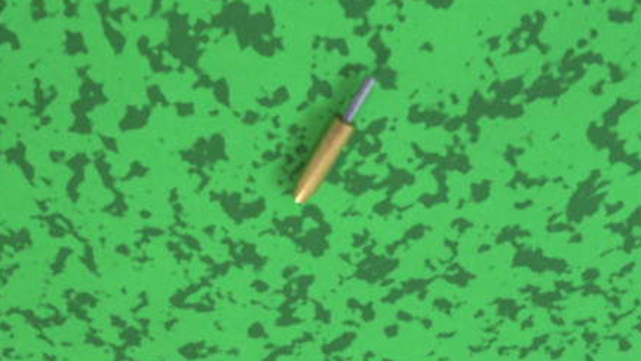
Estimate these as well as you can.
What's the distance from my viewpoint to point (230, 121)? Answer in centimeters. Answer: 22.6
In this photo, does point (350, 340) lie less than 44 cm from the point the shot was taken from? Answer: yes
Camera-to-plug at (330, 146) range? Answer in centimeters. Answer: 22.3
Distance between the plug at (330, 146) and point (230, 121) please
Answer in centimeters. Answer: 3.7
